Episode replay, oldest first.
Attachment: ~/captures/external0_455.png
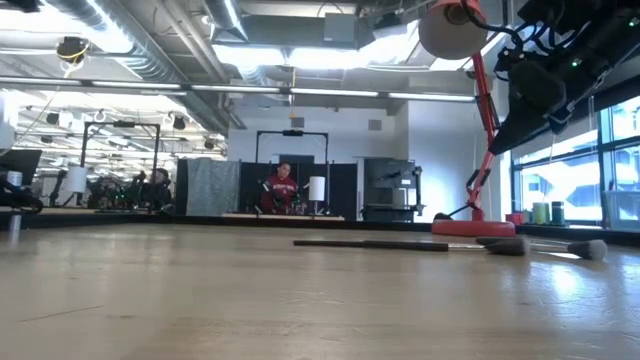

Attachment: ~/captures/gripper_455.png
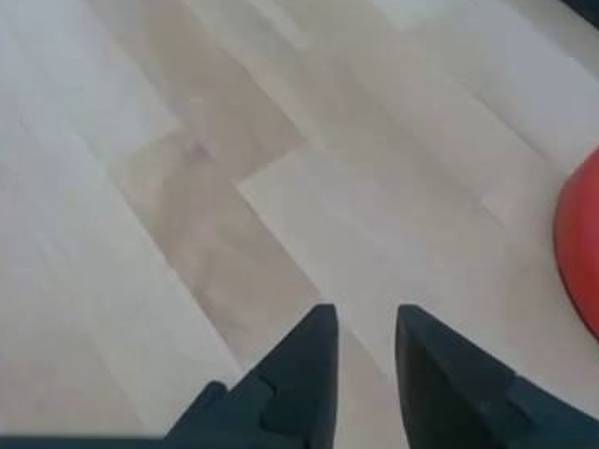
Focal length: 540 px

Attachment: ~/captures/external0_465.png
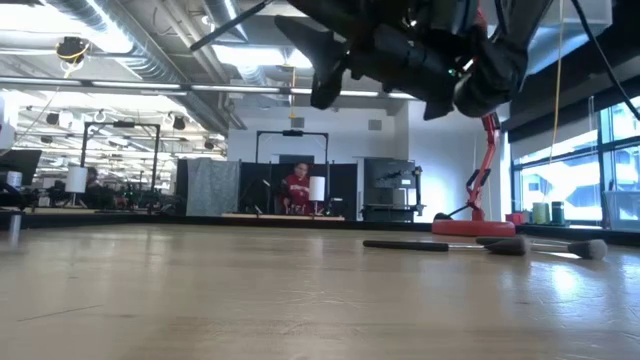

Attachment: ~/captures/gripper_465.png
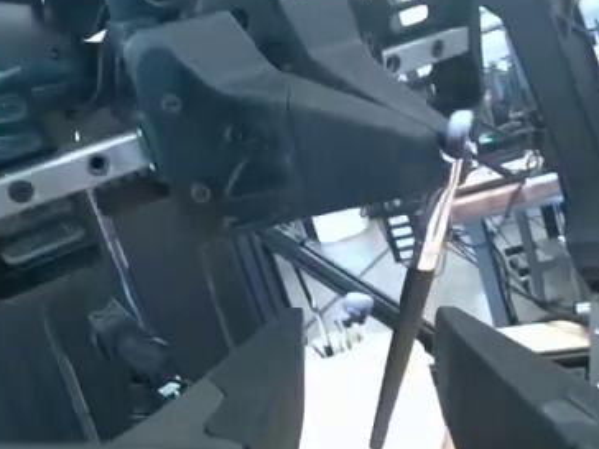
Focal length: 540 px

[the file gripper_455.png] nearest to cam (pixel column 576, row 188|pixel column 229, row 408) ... pixel column 229, row 408
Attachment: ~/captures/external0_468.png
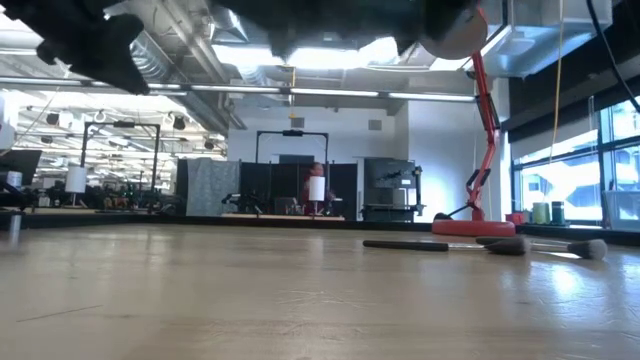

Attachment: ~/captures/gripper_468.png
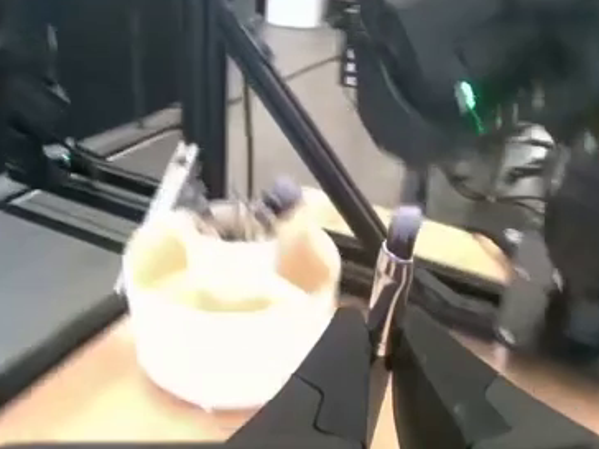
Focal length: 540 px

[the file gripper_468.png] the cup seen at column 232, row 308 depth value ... 34.4 cm
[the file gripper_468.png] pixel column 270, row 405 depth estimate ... 6.6 cm
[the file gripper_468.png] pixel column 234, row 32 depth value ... 42.5 cm
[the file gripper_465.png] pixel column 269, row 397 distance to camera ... 7.0 cm
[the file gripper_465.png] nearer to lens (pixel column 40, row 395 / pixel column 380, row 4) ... pixel column 380, row 4
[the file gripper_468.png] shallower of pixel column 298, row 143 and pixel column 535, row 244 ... pixel column 298, row 143
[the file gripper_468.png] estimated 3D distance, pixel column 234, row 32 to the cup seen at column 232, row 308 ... 22.0 cm
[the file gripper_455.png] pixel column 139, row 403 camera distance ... 22.3 cm
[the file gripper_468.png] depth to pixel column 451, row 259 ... 57.2 cm
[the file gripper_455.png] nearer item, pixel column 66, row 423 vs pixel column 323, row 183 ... pixel column 66, row 423
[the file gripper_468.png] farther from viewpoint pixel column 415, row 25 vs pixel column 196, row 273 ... pixel column 196, row 273
